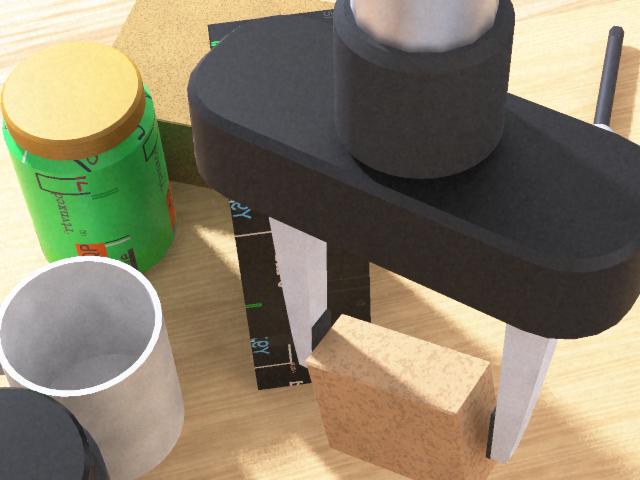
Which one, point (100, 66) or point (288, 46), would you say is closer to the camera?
point (288, 46)

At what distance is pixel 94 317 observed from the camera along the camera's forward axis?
0.702 metres

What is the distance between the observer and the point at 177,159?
78.7 centimetres

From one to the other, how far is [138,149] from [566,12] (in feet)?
1.060

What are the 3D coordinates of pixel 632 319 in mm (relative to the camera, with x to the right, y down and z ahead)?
(166, 42, 734)

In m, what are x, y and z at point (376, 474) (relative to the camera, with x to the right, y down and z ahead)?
(0.028, 0.116, 0.685)

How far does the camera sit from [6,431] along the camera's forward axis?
553mm

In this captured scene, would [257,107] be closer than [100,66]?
Yes

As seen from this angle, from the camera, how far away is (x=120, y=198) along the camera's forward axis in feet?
2.314

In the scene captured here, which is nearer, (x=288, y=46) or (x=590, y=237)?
(x=590, y=237)

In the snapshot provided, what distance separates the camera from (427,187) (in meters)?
0.397

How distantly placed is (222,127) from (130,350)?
0.327m

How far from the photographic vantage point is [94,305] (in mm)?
694

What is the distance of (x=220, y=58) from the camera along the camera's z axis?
1.433 feet

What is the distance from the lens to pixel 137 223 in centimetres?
72.7

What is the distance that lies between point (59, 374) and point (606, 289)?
40.4cm

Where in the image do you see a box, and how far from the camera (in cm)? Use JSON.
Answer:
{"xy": [403, 402], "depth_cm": 49.4}

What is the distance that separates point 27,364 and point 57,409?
136mm
